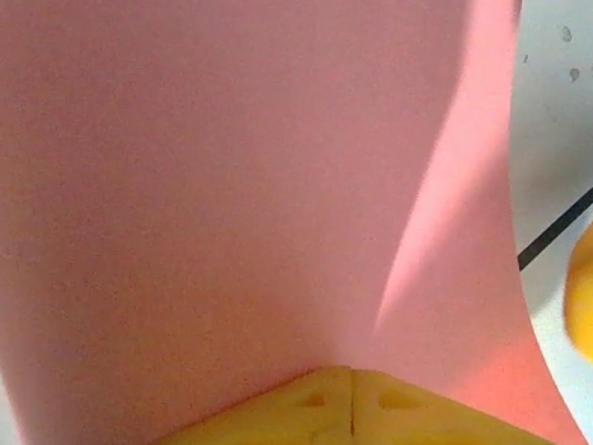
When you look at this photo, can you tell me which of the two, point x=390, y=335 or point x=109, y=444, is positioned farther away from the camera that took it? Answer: point x=390, y=335
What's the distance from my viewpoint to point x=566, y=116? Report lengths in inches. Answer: about 5.2 inches
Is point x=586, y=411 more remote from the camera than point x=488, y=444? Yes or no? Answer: yes
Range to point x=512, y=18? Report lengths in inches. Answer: about 4.5 inches
